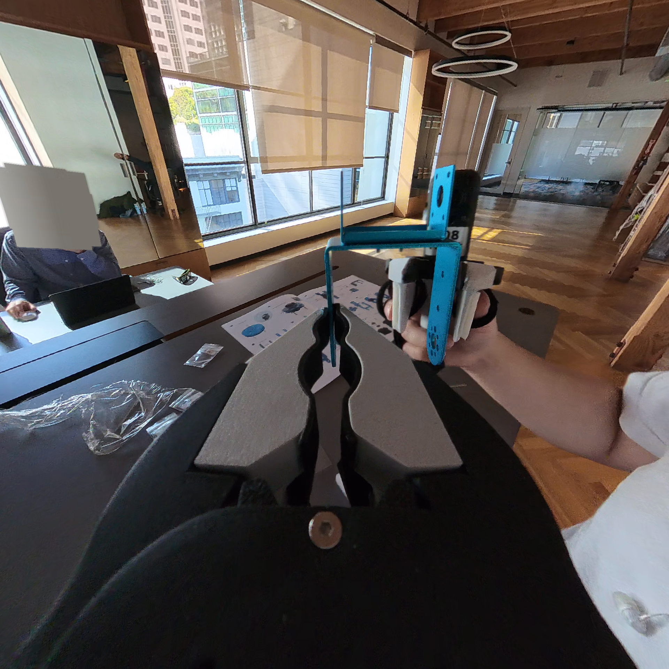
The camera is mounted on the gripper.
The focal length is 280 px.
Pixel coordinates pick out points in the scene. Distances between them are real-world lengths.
what is distance between the spot at [257, 234] and the spot at [231, 240] Approximately 0.41 m
How far is the spot at [643, 71] from where the picture was taken? Approximately 4.97 m
How far back from the lens is the spot at [355, 501]? Approximately 0.31 m
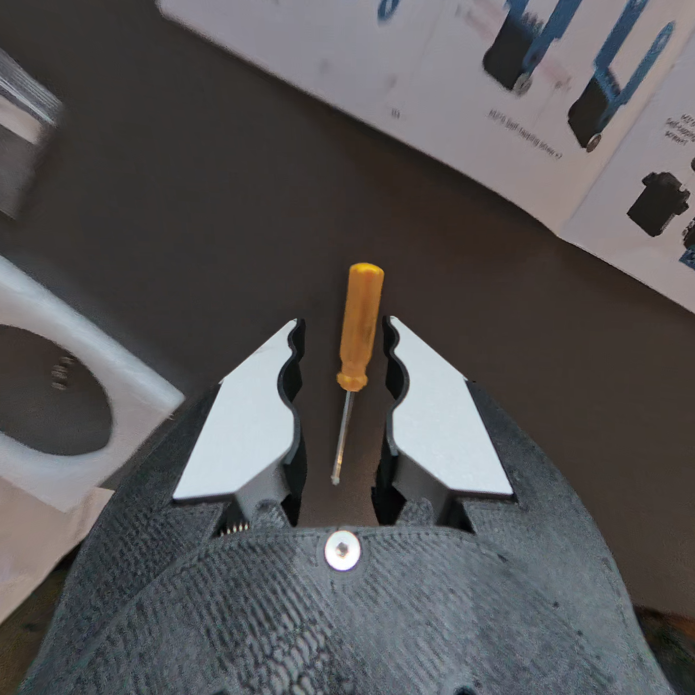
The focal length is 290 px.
what is distance between the spot at [376, 663] and the spot at [449, 154] Approximately 0.16 m
How far is the spot at [25, 113] from where the picture was taken? Approximately 0.13 m
How far back from the lens is the spot at [449, 154]? Approximately 0.13 m
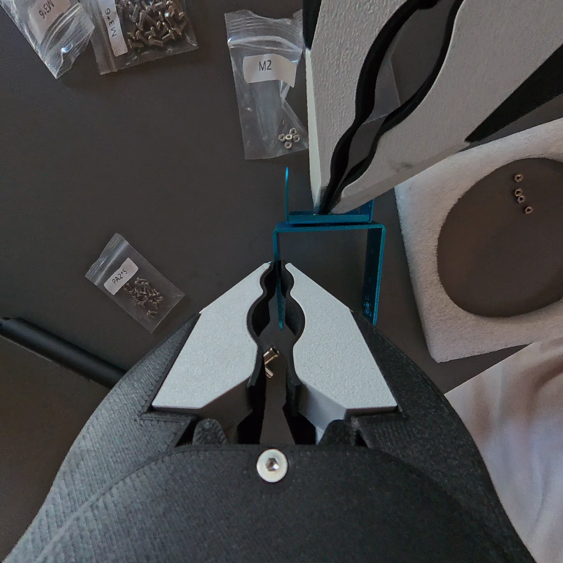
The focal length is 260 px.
what is distance between the spot at [532, 530] and the spot at [108, 16] Approximately 0.41 m
How far is the spot at [81, 376] from where the picture was taken? Approximately 0.20 m
How far back from the lens is the spot at [532, 530]? Approximately 0.17 m
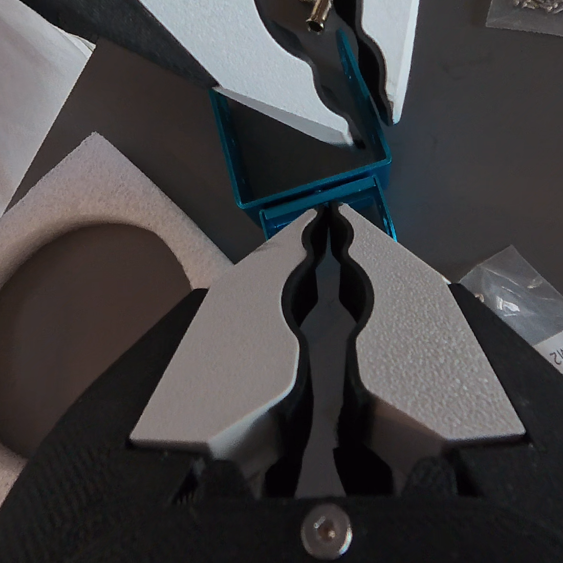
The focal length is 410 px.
what is distance between the spot at [136, 310] and the spot at [326, 369] Approximately 0.08 m
How far is the spot at [467, 33] from where the picture was taken? Approximately 0.16 m
How far back from the lens is the spot at [384, 502]? Approximately 0.05 m
